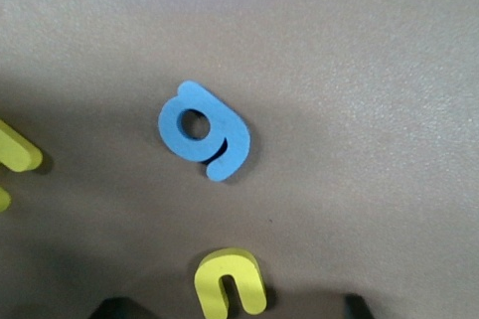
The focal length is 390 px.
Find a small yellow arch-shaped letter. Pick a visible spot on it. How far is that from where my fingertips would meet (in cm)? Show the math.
Where the fingertips would meet: at (235, 304), depth ≈ 16.4 cm
Small yellow arch-shaped letter: at (235, 262), depth ≈ 13.7 cm
Ahead = object depth − fingertip depth = 13.7 − 16.4 = -2.7 cm
Right of the fingertips ≈ 0.2 cm
Down from the fingertips ≈ -2.5 cm
Total distance = √(ahead² + right² + down²) = √((-2.7)² + 0.2² + (-2.5)²) = 3.7 cm
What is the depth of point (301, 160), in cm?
14.0
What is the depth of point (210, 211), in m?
0.142
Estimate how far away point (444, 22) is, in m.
0.134
